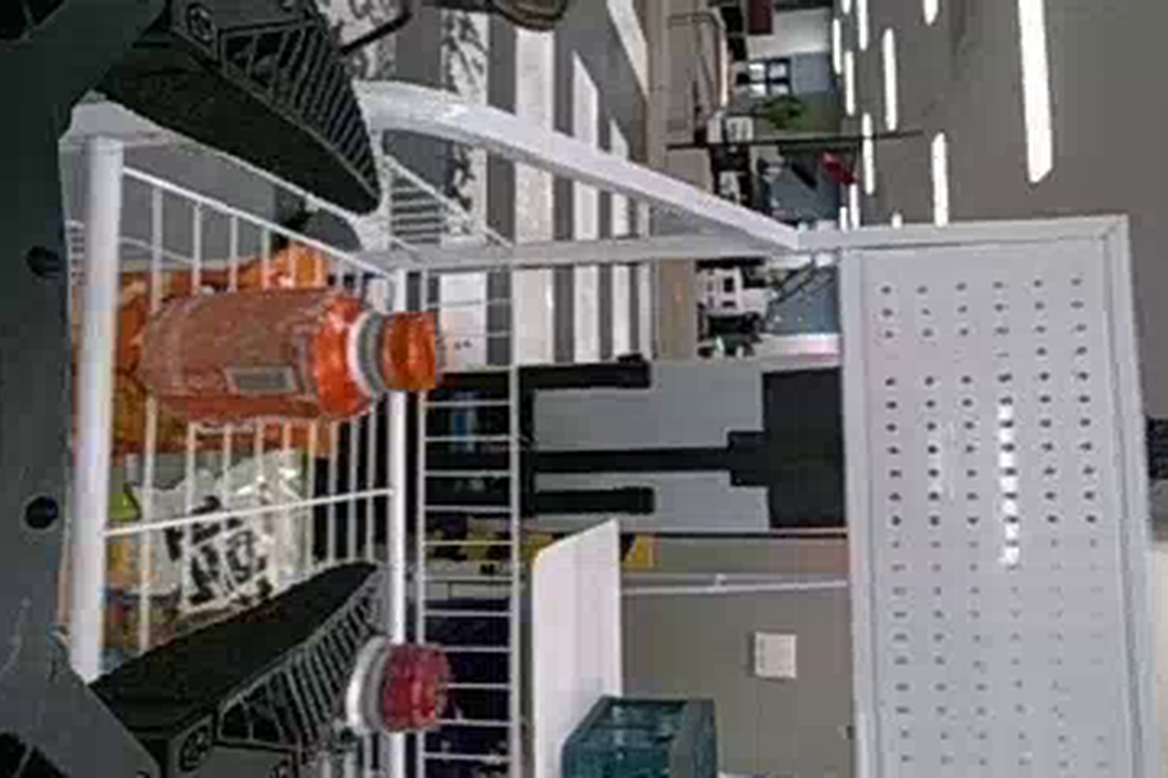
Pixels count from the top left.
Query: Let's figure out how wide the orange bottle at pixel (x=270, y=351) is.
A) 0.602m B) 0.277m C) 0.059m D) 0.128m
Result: C
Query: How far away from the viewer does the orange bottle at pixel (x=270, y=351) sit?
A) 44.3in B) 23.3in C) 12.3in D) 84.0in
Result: C
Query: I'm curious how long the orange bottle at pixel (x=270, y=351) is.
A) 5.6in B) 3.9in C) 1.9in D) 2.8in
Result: A
